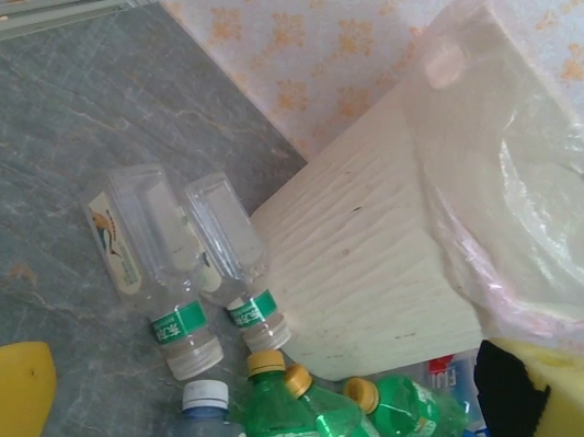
On screen, must the white-capped bottle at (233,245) move down or up to reach the white cap at (202,393)? -> down
Without touching the camera, which way should the white cap at (202,393) be moved sideways so that it's centred horizontally in the frame? -> right
Is the white cap at (202,393) narrow enough to fit between fingers with a 3 cm opening? (yes/no) -> yes
